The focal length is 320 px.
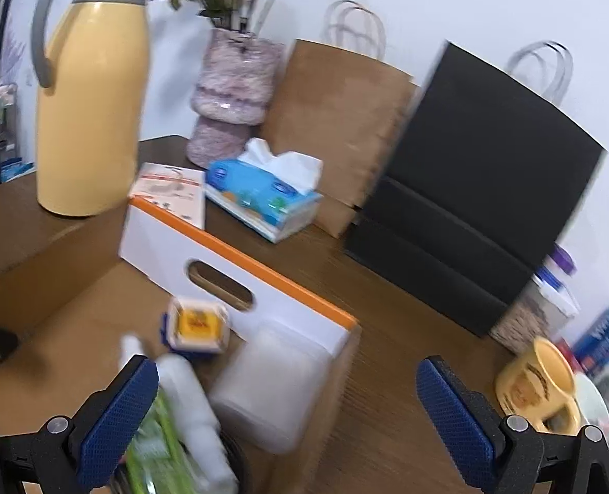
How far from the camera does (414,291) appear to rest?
0.423 meters

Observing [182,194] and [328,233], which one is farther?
[328,233]

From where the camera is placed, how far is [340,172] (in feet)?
1.466

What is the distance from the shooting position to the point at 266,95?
469 mm

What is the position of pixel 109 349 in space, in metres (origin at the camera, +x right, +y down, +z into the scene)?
(-0.150, 0.078, 0.204)

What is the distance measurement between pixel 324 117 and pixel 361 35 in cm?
16.0

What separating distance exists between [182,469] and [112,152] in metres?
0.318

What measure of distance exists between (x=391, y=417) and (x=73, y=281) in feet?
0.997

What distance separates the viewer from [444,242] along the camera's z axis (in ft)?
1.269

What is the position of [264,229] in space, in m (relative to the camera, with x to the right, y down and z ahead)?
(-0.051, -0.023, 0.399)

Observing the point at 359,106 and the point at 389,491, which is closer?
the point at 389,491

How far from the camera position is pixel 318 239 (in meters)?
0.454

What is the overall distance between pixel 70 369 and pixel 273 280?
0.174 metres

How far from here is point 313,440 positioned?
14.9cm

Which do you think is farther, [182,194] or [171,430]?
[182,194]

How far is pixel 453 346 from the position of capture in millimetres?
366

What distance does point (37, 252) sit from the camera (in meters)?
0.167

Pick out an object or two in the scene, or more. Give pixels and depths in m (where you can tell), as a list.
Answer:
- yellow thermos jug (90, 110): 0.247 m
- charger (198, 325): 0.196 m
- yellow mug (535, 389): 0.266 m
- tissue pack (263, 193): 0.389 m
- vase (235, 95): 0.438 m
- open cardboard box (7, 379)
